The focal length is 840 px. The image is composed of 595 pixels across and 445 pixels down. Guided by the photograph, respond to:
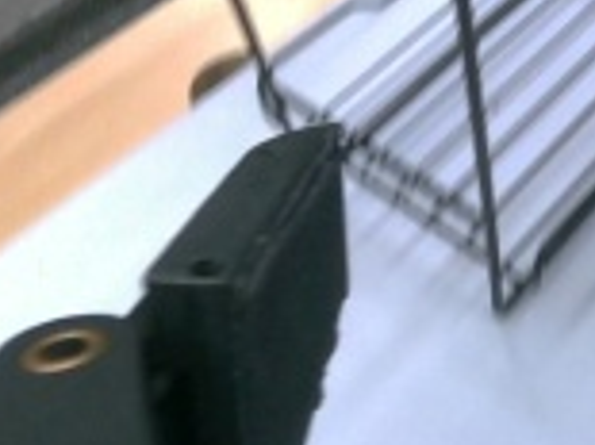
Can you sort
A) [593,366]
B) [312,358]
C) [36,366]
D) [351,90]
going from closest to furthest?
[36,366]
[312,358]
[593,366]
[351,90]

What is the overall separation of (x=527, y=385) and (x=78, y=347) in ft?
0.821

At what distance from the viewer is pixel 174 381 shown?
8.1 centimetres

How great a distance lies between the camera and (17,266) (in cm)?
38.3

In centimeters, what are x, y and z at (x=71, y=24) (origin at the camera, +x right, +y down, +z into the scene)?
(-36.0, -32.6, 145.5)

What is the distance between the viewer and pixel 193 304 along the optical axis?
77 millimetres

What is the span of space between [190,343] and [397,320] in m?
0.256

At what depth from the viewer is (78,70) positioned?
478 millimetres

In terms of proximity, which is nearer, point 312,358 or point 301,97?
point 312,358

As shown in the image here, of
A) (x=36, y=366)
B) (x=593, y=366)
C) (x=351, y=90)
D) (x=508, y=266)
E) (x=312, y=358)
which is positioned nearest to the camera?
(x=36, y=366)

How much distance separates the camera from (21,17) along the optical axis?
149.1 centimetres

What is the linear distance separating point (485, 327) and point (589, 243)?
57 mm

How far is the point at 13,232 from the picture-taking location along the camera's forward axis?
42.2 centimetres

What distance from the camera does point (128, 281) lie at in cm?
36.6

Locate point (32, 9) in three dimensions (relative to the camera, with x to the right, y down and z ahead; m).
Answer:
(-0.432, -0.360, 1.500)

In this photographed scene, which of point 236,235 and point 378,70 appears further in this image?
point 378,70

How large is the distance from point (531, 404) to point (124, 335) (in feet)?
0.809

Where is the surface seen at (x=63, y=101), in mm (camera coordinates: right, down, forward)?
(-118, -64, 467)

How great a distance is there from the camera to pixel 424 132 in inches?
14.95

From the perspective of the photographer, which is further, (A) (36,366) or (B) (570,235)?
(B) (570,235)

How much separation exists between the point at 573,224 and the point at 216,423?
11.05 inches

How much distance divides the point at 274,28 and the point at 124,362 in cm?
40.9

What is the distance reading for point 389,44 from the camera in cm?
41.9
